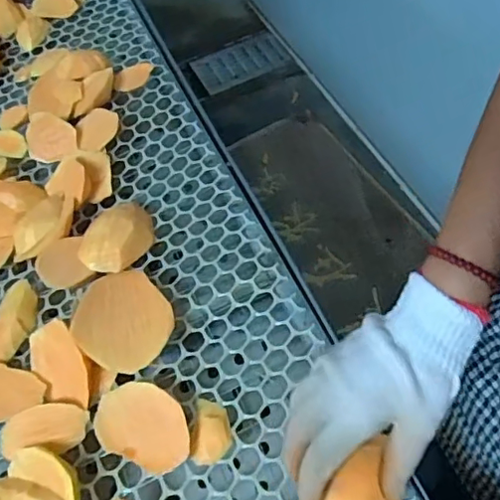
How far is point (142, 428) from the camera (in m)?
0.430
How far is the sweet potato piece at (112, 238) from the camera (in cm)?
55.2
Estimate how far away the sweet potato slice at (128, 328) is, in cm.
48.5
